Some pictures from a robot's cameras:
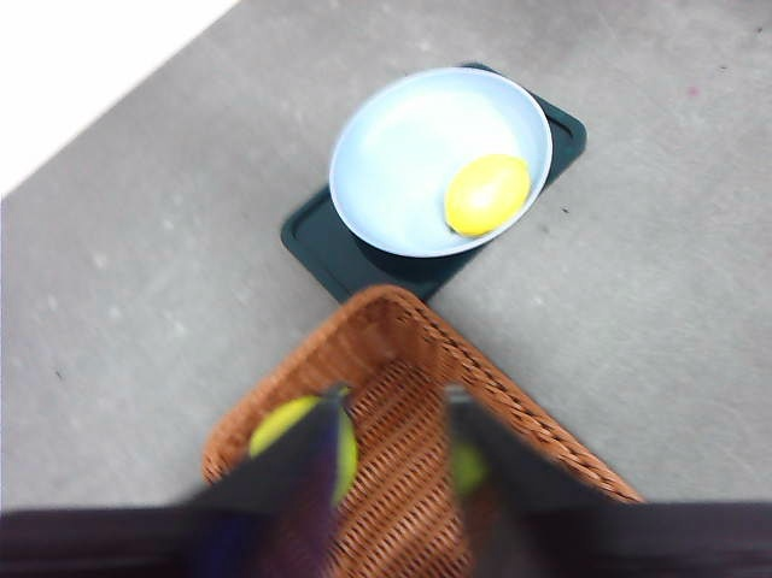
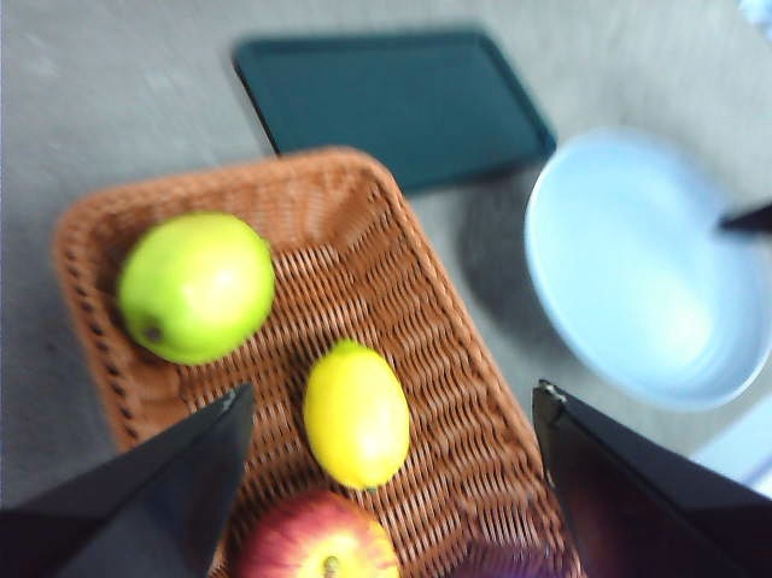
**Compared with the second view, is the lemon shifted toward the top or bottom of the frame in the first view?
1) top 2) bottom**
1

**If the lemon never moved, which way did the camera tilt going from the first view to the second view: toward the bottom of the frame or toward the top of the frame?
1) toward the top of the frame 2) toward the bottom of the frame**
1

